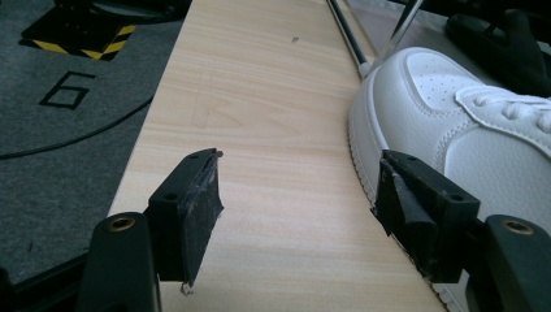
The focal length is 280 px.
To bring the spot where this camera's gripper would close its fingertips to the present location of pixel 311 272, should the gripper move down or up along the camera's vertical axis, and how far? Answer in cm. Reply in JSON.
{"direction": "down", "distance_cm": 4.8}

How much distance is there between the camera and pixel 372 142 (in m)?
0.175

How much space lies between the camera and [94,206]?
2.531 feet

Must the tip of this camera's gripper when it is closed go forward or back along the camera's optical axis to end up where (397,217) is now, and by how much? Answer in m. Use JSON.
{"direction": "back", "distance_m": 0.032}

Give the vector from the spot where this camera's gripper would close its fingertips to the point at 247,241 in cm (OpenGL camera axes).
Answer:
(-2.3, -3.4, -2.4)

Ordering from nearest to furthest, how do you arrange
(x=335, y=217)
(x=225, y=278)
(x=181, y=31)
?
(x=225, y=278)
(x=335, y=217)
(x=181, y=31)

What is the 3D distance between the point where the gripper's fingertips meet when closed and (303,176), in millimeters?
62

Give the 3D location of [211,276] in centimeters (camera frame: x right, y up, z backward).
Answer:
(-2.8, -5.3, -12.3)

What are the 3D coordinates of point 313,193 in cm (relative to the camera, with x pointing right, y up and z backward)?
(2.3, -2.2, -16.7)

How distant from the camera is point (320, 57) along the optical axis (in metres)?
0.284

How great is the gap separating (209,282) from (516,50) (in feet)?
1.364

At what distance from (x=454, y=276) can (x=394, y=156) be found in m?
0.039

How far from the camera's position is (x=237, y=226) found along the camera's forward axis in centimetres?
14.2

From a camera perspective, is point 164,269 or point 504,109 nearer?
point 164,269

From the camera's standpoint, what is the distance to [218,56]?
241mm

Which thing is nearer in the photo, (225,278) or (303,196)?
(225,278)

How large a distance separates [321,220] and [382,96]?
3.54 inches

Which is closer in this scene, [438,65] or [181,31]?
[438,65]

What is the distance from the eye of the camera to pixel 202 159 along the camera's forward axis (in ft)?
0.302

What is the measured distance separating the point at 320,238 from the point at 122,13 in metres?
1.638

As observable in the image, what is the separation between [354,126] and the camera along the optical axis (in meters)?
0.199

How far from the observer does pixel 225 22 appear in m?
0.285

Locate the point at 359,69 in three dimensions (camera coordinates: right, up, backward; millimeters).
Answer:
(82, 85, -275)

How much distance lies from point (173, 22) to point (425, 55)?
160.3 centimetres

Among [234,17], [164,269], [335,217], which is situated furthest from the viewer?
[234,17]

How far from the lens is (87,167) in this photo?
84.3 centimetres

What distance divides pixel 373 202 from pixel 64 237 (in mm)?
814
